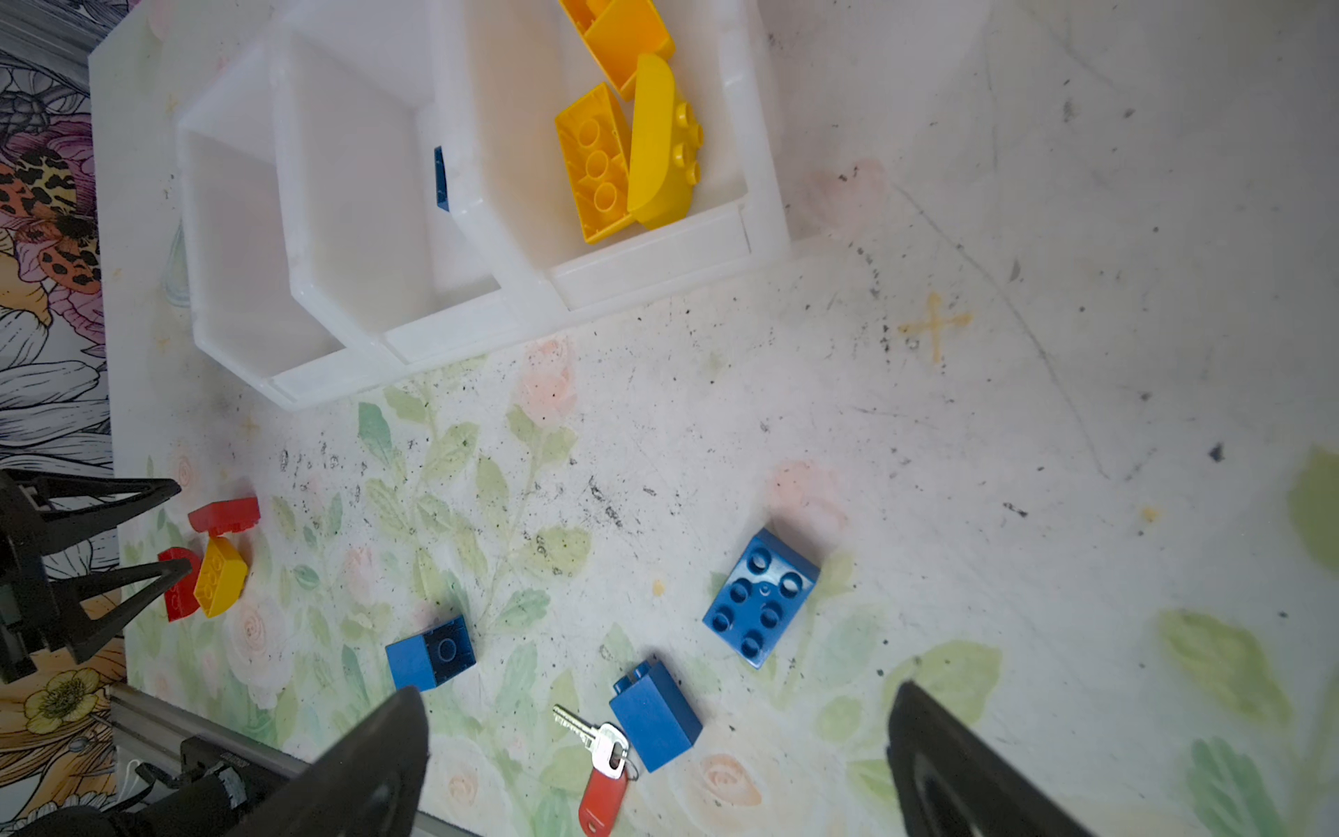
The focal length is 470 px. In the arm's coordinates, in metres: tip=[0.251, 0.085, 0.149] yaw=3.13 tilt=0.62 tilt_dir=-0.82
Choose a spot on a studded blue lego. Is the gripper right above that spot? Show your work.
Studded blue lego: at (769, 585)
Spot straight below the gripper: (783, 553)
Offset right in the image: about -0.006 m
Offset up in the image: about -0.013 m
Image right, in the arm's axes = (cos(yaw), sin(yaw)) = (cos(3.13), sin(3.13)) = (-1.000, 0.012)
Image up, in the arm's axes = (-sin(yaw), cos(yaw)) = (-0.012, -1.000)
Move = offset right * image right + offset up * image up = -0.006 * (-1.000, 0.012) + (-0.013) * (-0.012, -1.000) = (0.006, 0.013) m
Target = tip + move = (0.251, 0.085) + (0.006, 0.013) = (0.257, 0.098) m
Distance to move = sqrt(0.006^2 + 0.013^2) = 0.014 m
Lined up (within 0.02 m)? 0.014 < 0.02, so yes
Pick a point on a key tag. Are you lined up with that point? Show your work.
Key tag: at (602, 800)
Spot straight below the gripper: (783, 553)
Offset right in the image: about -0.101 m
Offset up in the image: about -0.147 m
Image right, in the arm's axes = (cos(yaw), sin(yaw)) = (cos(3.13), sin(3.13)) = (-1.000, 0.012)
Image up, in the arm's axes = (-sin(yaw), cos(yaw)) = (-0.012, -1.000)
Move = offset right * image right + offset up * image up = -0.101 * (-1.000, 0.012) + (-0.147) * (-0.012, -1.000) = (0.103, 0.146) m
Target = tip + move = (0.251, 0.085) + (0.103, 0.146) = (0.354, 0.231) m
Distance to move = sqrt(0.103^2 + 0.146^2) = 0.179 m
Lined up (within 0.02 m)? 0.179 >= 0.02, so no
